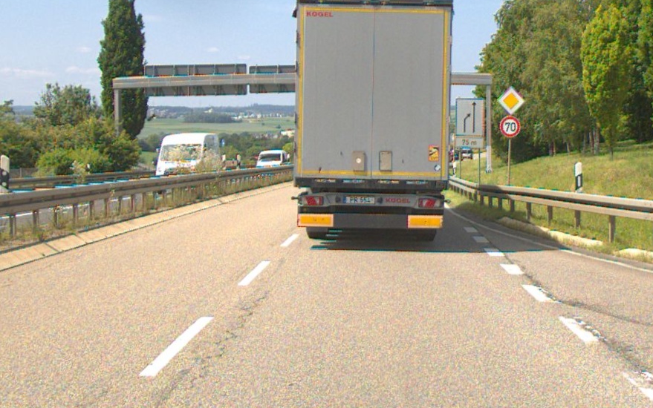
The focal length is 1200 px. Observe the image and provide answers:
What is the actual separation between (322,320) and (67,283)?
4451 millimetres

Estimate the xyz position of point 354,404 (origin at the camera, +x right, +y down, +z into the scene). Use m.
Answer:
(0.18, 1.20, 7.59)

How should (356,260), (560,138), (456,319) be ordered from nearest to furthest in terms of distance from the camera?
(456,319) → (356,260) → (560,138)

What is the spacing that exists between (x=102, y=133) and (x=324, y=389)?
70592 millimetres

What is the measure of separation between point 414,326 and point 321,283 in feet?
12.3

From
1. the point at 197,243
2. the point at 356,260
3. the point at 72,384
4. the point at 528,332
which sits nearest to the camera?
the point at 72,384

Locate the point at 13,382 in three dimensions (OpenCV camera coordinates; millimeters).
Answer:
(-2119, 1150, 8336)

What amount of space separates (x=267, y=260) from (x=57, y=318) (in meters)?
7.37

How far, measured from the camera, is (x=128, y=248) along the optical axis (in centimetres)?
2006

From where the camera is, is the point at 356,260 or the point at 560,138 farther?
the point at 560,138

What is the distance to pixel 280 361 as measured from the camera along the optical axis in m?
9.08

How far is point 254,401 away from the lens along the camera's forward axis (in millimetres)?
7751

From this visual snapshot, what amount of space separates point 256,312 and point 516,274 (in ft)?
17.7

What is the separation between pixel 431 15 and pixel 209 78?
205 feet

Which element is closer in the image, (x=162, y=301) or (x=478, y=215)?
(x=162, y=301)

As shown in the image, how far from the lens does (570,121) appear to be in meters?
64.2

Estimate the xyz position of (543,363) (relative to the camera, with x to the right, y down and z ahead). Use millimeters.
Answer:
(1657, 1168, 9127)

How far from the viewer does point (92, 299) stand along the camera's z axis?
1304 centimetres

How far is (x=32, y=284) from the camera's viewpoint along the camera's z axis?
14631mm

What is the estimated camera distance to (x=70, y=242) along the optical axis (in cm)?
2009

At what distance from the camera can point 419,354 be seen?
9.50 metres

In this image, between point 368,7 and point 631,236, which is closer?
point 368,7

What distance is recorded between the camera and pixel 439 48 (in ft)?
61.9
